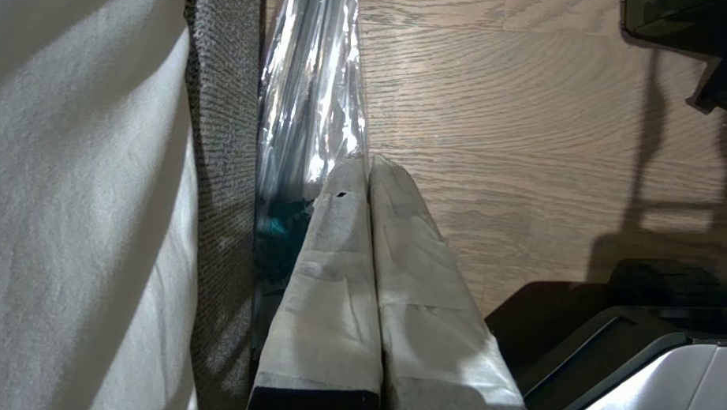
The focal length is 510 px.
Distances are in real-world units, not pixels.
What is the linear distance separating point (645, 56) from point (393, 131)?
284 millimetres

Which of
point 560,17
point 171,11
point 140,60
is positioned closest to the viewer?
point 140,60

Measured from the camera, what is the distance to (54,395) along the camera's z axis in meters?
0.130

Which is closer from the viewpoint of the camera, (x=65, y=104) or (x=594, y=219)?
(x=65, y=104)

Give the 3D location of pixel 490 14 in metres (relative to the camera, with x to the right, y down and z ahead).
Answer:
(0.136, -0.206, 0.566)

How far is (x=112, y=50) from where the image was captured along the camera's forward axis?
0.539 ft

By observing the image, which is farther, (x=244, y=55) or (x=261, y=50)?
(x=261, y=50)

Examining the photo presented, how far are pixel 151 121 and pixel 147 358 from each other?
0.305 feet

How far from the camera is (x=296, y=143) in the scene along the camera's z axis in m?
0.511

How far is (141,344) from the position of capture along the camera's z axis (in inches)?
7.58

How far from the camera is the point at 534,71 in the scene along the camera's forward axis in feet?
1.891

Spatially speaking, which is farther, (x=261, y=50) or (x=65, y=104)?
(x=261, y=50)

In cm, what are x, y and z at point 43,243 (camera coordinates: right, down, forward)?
(-8.5, 1.0, 12.8)

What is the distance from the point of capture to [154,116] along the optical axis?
0.197 meters

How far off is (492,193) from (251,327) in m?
0.304

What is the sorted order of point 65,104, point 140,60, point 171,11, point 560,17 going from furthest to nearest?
point 560,17 > point 171,11 > point 140,60 > point 65,104

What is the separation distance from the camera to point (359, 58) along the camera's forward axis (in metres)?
0.545

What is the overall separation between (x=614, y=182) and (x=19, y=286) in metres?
0.602

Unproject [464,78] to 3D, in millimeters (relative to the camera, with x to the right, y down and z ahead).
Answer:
(109, -139, 573)

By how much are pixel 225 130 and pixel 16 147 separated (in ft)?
0.634

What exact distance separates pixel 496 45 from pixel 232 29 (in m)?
0.344

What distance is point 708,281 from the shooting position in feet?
1.652

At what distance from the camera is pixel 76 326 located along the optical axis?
0.140m
